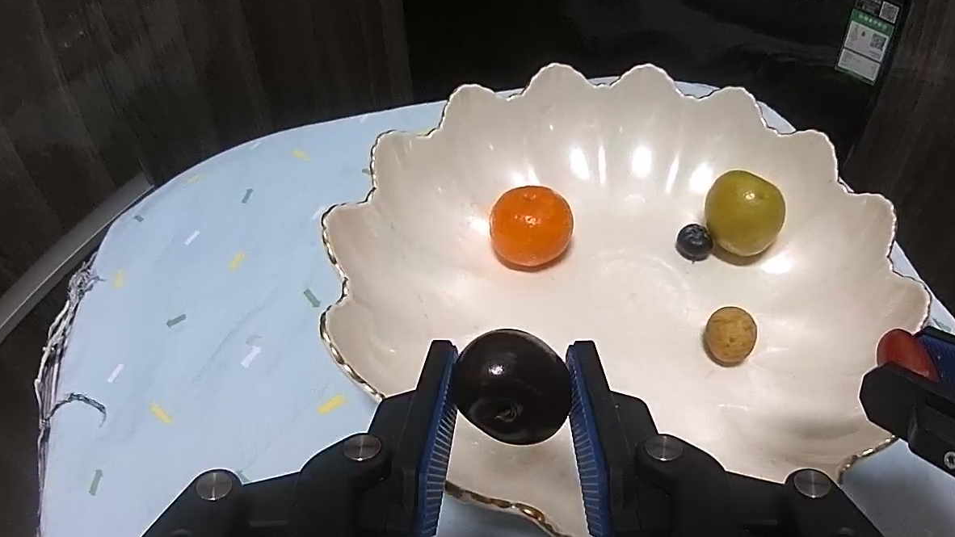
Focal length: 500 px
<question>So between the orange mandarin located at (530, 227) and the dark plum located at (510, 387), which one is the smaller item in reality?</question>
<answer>the dark plum</answer>
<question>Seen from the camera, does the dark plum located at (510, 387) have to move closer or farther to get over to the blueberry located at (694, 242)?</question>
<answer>farther</answer>
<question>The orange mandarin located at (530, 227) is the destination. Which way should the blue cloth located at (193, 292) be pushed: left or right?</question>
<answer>right</answer>
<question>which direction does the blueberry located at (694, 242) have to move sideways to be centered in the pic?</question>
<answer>left</answer>
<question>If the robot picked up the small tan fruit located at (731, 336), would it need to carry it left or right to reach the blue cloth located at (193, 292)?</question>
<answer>left</answer>
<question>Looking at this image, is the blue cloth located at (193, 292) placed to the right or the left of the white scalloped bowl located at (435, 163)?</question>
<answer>left</answer>
